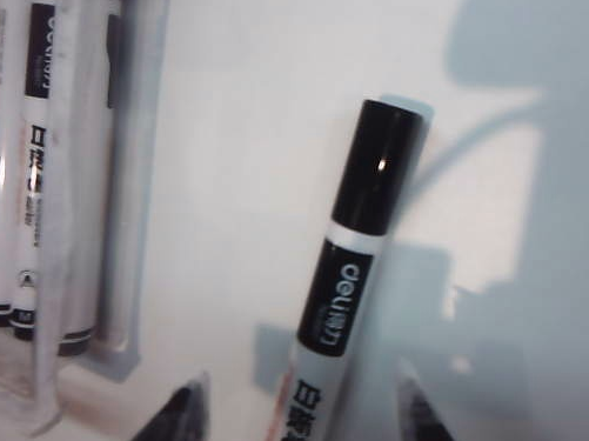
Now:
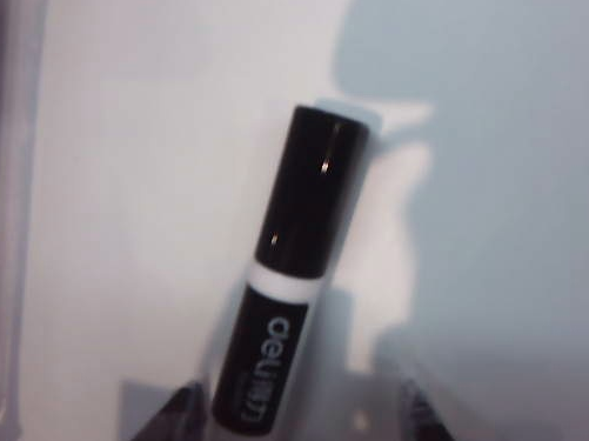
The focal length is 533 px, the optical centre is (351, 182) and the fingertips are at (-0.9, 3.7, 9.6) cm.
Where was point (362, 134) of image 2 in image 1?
[417, 123]
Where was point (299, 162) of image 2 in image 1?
[365, 144]
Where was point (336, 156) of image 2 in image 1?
[395, 140]
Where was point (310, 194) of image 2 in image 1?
[374, 170]
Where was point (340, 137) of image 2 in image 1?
[399, 125]
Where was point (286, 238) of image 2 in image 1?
[356, 203]
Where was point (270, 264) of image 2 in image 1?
[344, 222]
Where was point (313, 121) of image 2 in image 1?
[377, 112]
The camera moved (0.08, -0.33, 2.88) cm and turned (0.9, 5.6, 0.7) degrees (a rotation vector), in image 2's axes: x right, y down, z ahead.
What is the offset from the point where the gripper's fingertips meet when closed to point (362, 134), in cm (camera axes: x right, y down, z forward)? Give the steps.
Same point in image 1: (417, 123)
Lens distortion: small
With the camera's turn undone = (417, 123) rotated by (-0.9, -5.6, -0.7) degrees = (364, 131)
Parallax in y = 131 - 134 = -3 px, too small to triangulate
Estimated depth ~ 9.9 cm
Right of the camera = (x - centre x) * depth / focal length = (362 - 351) * 9.9 / 533 = 0.2 cm
Down from the camera = (y - centre y) * depth / focal length = (134 - 182) * 9.9 / 533 = -0.9 cm
From the fingertips = (right, down, depth) - fingertips = (0.2, -0.9, 9.9) - (-0.9, 3.7, 9.6) = (1.1, -4.6, 0.3) cm
Between the fingers? no
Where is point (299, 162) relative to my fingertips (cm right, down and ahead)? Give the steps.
Same point in image 1: (365, 144)
Lens distortion: small, but the parallax is too slight for a reliable depth
Estimated depth ~ 9.8 cm
Right of the camera = (x - centre x) * depth / focal length = (299 - 351) * 9.8 / 533 = -1.0 cm
Down from the camera = (y - centre y) * depth / focal length = (162 - 182) * 9.8 / 533 = -0.4 cm
From the fingertips = (right, down, depth) - fingertips = (-1.0, -0.4, 9.8) - (-0.9, 3.7, 9.6) = (-0.1, -4.1, 0.2) cm
Between the fingers? no
